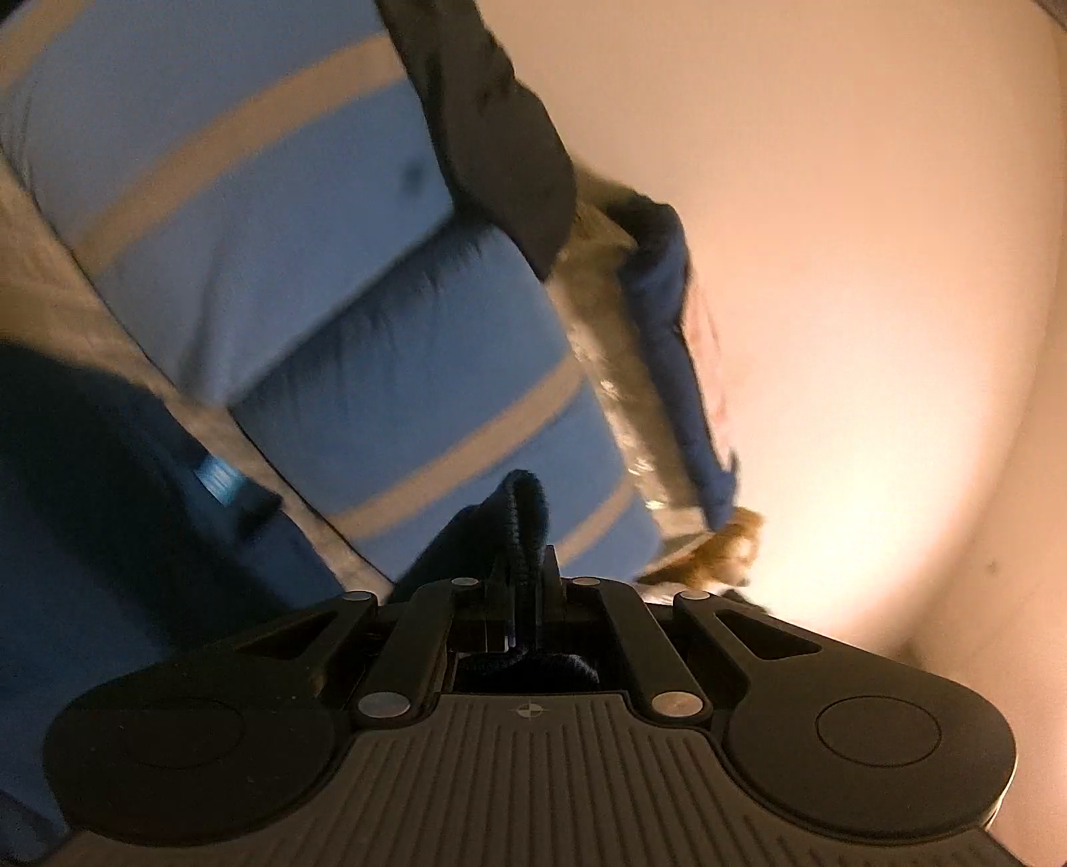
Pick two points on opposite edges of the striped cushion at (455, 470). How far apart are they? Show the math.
True size ≈ 30.9 cm
Edge pixels: (360, 551), (578, 368)
Apparent size = √((578 - 360)² + (551 - 368)²) = 285 px
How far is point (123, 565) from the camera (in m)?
0.235
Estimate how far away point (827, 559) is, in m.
1.392
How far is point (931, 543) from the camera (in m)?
1.527
